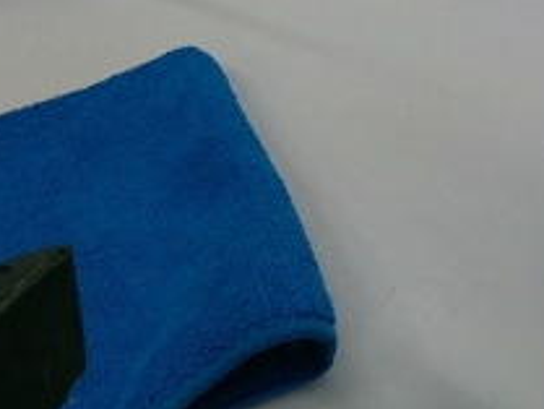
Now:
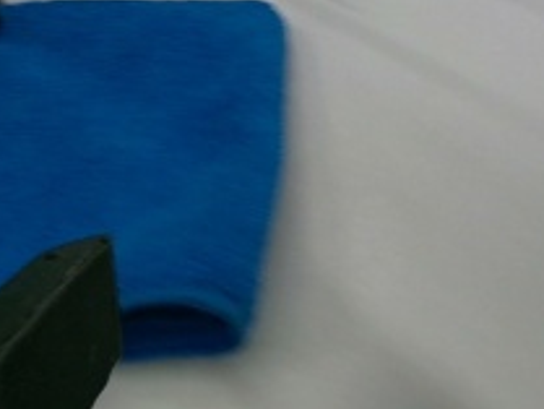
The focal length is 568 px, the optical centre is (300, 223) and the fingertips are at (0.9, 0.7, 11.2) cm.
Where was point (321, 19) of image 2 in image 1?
[182, 4]
